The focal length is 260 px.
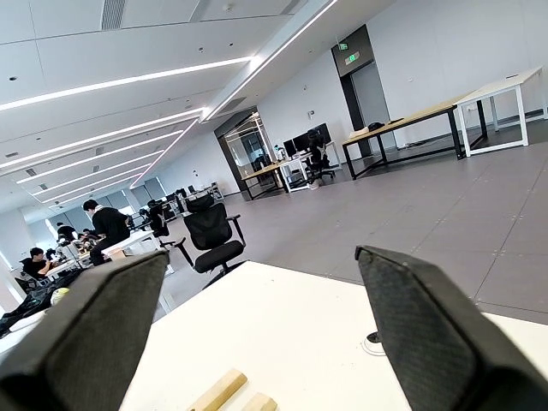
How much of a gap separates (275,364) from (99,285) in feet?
1.609

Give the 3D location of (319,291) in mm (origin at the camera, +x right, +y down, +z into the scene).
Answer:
(126, 156, 644)

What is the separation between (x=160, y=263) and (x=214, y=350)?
595 millimetres

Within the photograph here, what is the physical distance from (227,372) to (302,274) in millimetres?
346

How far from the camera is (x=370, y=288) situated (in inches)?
3.64

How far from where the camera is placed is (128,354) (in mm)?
72

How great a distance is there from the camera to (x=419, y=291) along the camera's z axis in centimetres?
6.5

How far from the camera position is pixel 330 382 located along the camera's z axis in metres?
0.410

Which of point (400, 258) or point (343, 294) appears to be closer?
point (400, 258)

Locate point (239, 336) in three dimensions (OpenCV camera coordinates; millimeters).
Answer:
(-70, 256, 618)

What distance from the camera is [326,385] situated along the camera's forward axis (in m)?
0.408

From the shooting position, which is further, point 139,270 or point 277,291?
point 277,291

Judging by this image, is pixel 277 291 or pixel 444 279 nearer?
pixel 444 279

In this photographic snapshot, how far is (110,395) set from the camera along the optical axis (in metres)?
0.065

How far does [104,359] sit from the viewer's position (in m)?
0.064

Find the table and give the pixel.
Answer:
(282,317)

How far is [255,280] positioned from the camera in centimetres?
85.3

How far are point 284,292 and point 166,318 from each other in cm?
44.0
